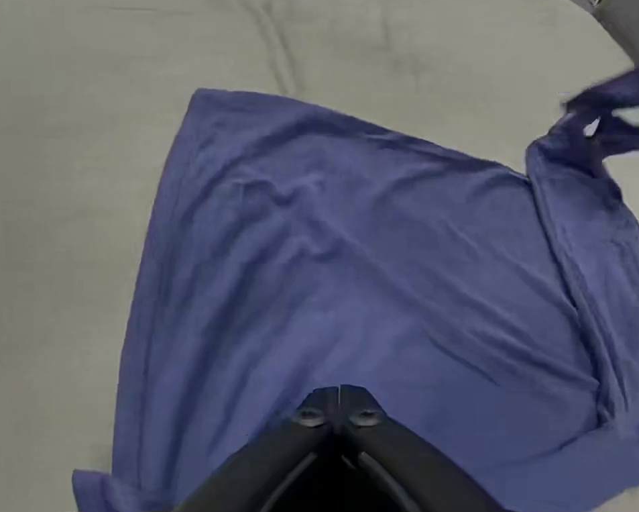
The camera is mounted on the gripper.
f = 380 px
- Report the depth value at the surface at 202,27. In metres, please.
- approximately 0.368 m
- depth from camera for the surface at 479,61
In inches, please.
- approximately 19.1 in
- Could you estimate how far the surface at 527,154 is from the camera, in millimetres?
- approximately 408 mm
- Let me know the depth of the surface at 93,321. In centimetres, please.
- approximately 22.0 cm
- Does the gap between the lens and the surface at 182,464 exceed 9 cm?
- yes
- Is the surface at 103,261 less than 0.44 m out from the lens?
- yes
